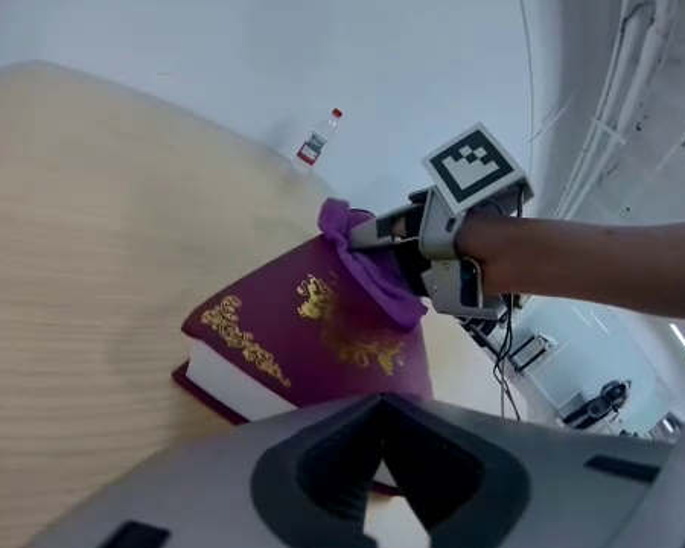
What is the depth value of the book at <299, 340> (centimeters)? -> 12.4 cm
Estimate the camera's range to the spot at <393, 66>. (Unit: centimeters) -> 69.6 cm
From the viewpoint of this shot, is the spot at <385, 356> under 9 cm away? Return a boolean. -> false
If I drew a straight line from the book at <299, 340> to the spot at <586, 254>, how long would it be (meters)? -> 0.209 m
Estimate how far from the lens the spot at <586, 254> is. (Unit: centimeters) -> 11.3 cm
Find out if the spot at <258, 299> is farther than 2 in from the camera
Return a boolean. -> true
